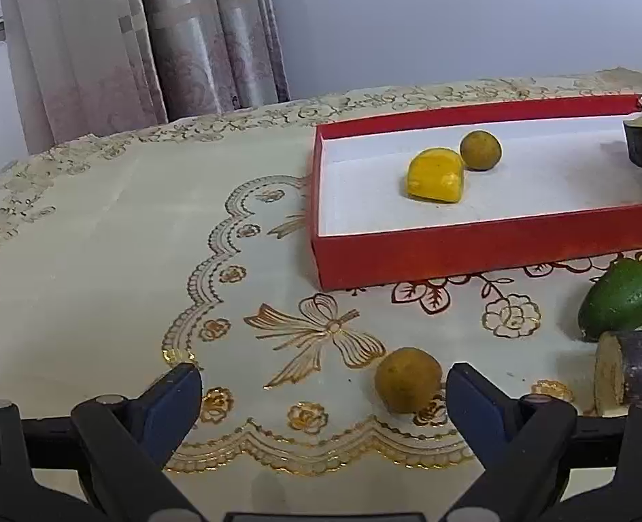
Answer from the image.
Compute the depth of the surface at (x=568, y=231) in camera coordinates. Use inches. Reply in plain English. -> The distance between the camera and the surface at (x=568, y=231) comes out to 9.9 inches.
As seen in the photo, which lies farther from the camera: the surface at (x=240, y=333) or the surface at (x=360, y=387)? Reply in plain English. -> Given the surface at (x=240, y=333) and the surface at (x=360, y=387), the farther one from the lens is the surface at (x=240, y=333).
Tell which is farther away: the surface at (x=514, y=168) or the surface at (x=370, y=23). Reply in plain English. -> Between the surface at (x=514, y=168) and the surface at (x=370, y=23), the greater distance from the camera belongs to the surface at (x=370, y=23).
Could you estimate how far the surface at (x=138, y=256) is from the camera in inches? Reply in plain English. -> The image puts the surface at (x=138, y=256) at a depth of 13.7 inches.
